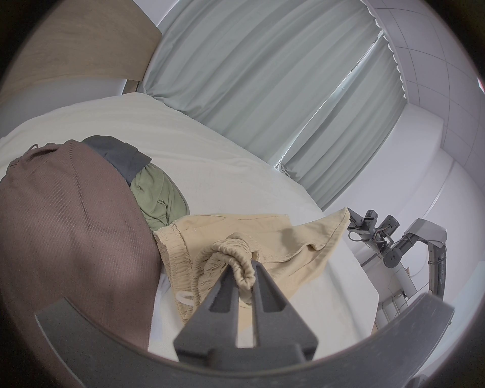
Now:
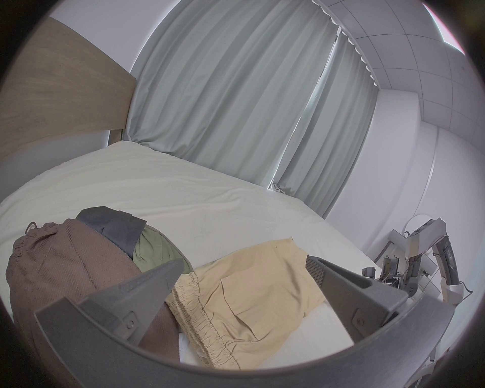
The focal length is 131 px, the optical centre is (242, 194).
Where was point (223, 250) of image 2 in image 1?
[222, 205]
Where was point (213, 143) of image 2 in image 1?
[229, 110]
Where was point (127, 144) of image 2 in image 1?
[141, 96]
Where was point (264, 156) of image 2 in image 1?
[277, 135]
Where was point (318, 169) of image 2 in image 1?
[328, 161]
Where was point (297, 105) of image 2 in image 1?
[322, 92]
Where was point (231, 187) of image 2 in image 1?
[239, 156]
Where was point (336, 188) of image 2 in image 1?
[340, 185]
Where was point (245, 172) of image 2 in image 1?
[255, 146]
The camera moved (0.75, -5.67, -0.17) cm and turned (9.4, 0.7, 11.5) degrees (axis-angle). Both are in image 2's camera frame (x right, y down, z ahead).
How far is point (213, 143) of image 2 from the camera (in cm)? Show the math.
Same point in image 1: (229, 110)
Lens distortion: too large to triangulate
Depth ≈ 104.7 cm
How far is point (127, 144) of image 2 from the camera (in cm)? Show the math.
Same point in image 1: (141, 96)
Lens distortion: too large to triangulate
Depth ≈ 67.0 cm
